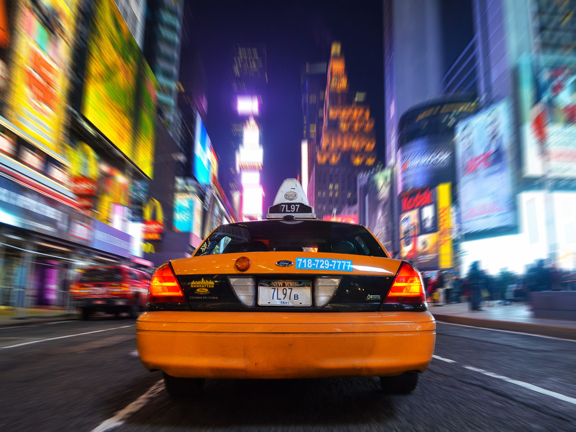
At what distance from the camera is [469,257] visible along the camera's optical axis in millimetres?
44643

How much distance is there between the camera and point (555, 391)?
11.2 ft

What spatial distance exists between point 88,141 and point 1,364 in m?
23.1

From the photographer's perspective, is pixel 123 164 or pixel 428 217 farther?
pixel 428 217

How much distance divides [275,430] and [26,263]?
1591 centimetres

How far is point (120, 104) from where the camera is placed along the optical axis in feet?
94.4

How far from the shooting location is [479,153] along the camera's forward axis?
43571 mm

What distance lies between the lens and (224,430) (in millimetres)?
2366

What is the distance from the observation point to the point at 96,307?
12183 millimetres

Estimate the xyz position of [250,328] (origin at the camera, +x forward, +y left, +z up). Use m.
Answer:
(2.53, 0.22, -0.66)

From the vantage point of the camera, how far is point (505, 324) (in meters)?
9.76

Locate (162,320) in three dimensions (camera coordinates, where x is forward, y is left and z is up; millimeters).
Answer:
(2693, 784, -651)

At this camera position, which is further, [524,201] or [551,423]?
[524,201]

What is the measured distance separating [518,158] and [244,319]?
3880 cm

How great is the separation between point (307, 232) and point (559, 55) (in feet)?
96.9

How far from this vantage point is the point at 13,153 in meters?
15.8

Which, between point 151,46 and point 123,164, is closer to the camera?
point 123,164

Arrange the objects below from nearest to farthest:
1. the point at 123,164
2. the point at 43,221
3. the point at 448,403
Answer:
the point at 448,403, the point at 43,221, the point at 123,164

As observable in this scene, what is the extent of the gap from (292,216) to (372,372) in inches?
69.5

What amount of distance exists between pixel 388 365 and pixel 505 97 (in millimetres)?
41520

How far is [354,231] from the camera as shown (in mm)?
3751

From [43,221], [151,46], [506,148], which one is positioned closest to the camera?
[43,221]

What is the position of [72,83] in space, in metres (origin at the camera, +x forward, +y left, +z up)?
(21.60, 10.71, 6.62)
